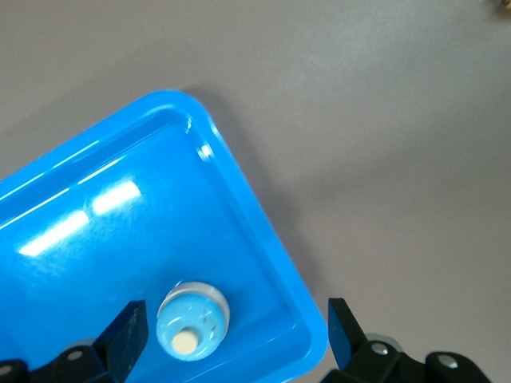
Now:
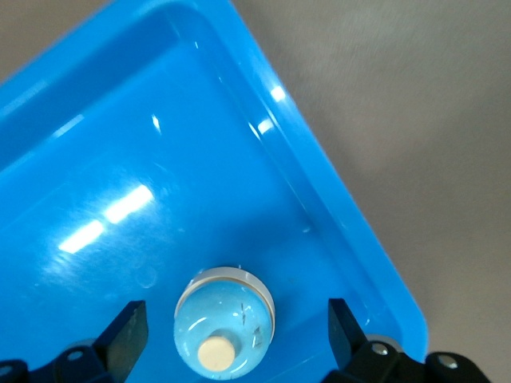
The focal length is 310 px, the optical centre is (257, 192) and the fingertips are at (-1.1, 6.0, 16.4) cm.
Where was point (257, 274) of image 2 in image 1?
[218, 287]
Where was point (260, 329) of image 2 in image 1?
[216, 327]
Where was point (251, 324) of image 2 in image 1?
[210, 324]
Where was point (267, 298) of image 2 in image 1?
[224, 305]
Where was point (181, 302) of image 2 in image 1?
[163, 305]
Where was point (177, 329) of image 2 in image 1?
[159, 325]
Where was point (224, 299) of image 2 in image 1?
[192, 306]
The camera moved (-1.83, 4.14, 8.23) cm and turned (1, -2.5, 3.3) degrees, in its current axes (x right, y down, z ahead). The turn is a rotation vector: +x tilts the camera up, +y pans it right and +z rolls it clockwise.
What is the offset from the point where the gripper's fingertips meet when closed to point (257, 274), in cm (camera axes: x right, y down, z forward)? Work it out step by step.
Same point in image 1: (218, 287)
Lens distortion: small
Without the rotation = (218, 287) rotated by (-1, 2.5, -3.3) degrees = (237, 294)
Shift in x = 237 - 257 = -20 px
Pixels from centre = 237 - 257 = -20 px
Depth = (focal length × move right - pixels from centre × move ahead) / shift = (310 × (-1.83) - (-20) × 8.23) / (-20) = (-567.3 - (-164.6)) / (-20) = -402.7 / (-20) = 20.1 cm
Right of the camera = (x - centre x) × depth / focal length = (257 - 257) × 20.1 / 310 = 0.0 cm
Down from the camera = (y - centre y) × depth / focal length = (274 - 192) × 20.1 / 310 = 5.3 cm
Offset = (right, down, depth) - fingertips = (0.0, 5.3, 20.1) - (-1.1, 6.0, 16.4) = (1.1, -0.7, 3.7) cm
Is that point where the fingertips would close? no
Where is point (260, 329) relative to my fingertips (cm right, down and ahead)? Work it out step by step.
Same point in image 1: (216, 327)
Lens distortion: small
Without the rotation = (216, 327) rotated by (-1, 2.5, -3.3) degrees = (237, 335)
Shift in x = 237 - 260 = -23 px
Pixels from centre = 237 - 257 = -20 px
Depth = (focal length × move right - pixels from centre × move ahead) / shift = (310 × (-1.83) - (-20) × 8.23) / (-23) = (-567.3 - (-164.6)) / (-23) = -402.7 / (-23) = 17.5 cm
Right of the camera = (x - centre x) × depth / focal length = (260 - 257) × 17.5 / 310 = 0.2 cm
Down from the camera = (y - centre y) × depth / focal length = (329 - 192) × 17.5 / 310 = 7.7 cm
Offset = (right, down, depth) - fingertips = (0.2, 7.7, 17.5) - (-1.1, 6.0, 16.4) = (1.3, 1.7, 1.1) cm
Is that point where the fingertips would close? no
